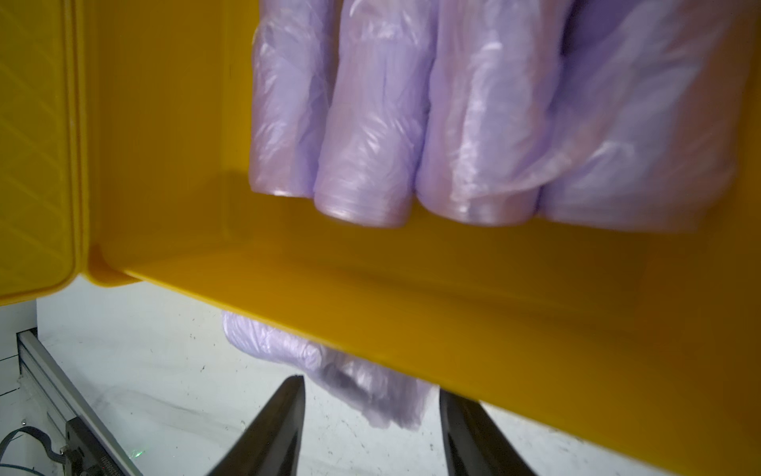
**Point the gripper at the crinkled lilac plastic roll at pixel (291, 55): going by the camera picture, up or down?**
up

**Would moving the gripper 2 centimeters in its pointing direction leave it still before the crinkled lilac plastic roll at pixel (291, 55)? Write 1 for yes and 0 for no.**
1

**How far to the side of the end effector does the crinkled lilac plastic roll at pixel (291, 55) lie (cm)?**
left by 2.9 centimeters

